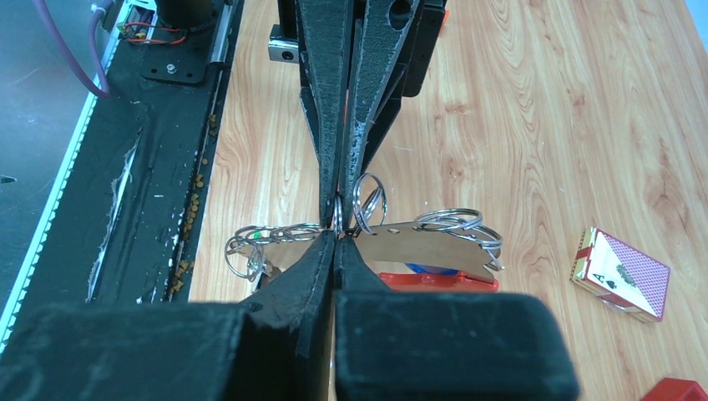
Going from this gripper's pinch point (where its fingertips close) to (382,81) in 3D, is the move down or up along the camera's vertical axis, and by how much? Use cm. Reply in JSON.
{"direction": "up", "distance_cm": 5.9}

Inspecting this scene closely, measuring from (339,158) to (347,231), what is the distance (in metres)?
0.029

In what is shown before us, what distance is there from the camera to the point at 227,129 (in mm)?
405

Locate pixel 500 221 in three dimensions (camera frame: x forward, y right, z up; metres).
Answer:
(0.406, 0.171, -0.027)

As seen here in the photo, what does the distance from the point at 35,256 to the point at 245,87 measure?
0.269m

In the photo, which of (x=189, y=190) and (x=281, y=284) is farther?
(x=189, y=190)

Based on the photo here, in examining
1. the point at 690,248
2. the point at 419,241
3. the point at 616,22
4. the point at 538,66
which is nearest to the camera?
the point at 419,241

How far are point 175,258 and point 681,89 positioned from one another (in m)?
0.715

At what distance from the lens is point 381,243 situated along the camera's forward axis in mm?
149

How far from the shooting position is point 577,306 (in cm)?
38.2

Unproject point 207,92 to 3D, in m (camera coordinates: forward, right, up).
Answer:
(0.417, -0.167, 0.124)

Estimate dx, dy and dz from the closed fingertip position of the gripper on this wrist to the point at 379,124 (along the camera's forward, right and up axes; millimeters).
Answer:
(22, 20, 53)

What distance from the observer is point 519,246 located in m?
0.398

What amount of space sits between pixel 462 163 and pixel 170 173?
329mm

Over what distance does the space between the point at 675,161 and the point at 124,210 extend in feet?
2.201

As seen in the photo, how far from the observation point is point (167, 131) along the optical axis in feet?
1.288

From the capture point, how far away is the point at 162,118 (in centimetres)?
39.7

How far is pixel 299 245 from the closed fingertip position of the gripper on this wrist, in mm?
24

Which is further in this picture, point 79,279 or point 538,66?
point 538,66

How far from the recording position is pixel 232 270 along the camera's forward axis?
343mm

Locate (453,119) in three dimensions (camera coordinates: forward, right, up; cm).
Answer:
(44.9, 13.0, 9.9)

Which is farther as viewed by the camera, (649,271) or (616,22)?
(616,22)

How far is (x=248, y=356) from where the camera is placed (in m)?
0.040

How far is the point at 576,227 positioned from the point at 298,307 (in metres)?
0.439

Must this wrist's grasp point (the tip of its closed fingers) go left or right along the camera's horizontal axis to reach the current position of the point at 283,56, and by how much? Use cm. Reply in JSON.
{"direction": "left", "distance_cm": 2.8}

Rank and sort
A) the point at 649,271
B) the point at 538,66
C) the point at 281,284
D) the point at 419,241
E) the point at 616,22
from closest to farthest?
1. the point at 281,284
2. the point at 419,241
3. the point at 649,271
4. the point at 538,66
5. the point at 616,22

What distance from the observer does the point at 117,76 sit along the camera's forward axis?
406 mm
